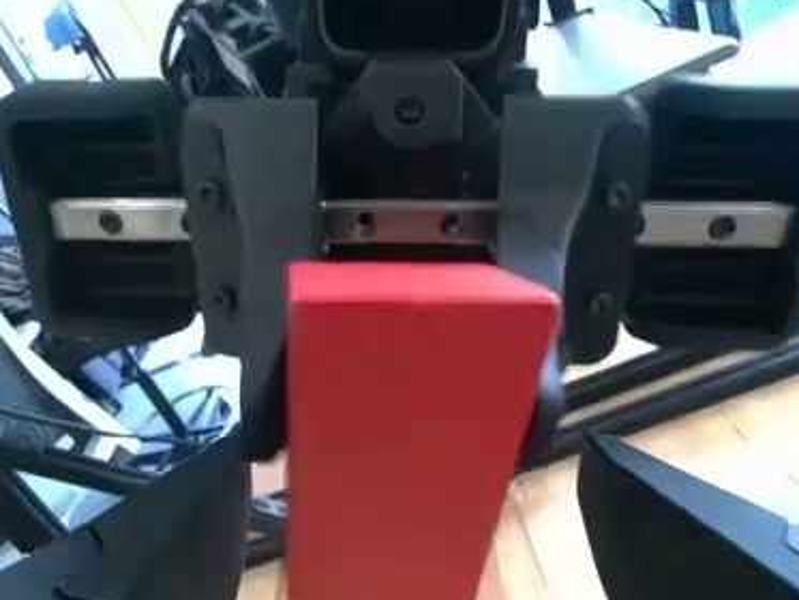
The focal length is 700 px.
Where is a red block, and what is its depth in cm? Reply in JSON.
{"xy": [416, 350], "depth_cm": 8.4}
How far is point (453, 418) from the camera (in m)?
0.089
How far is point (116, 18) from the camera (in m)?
2.667
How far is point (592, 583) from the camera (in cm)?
49.8
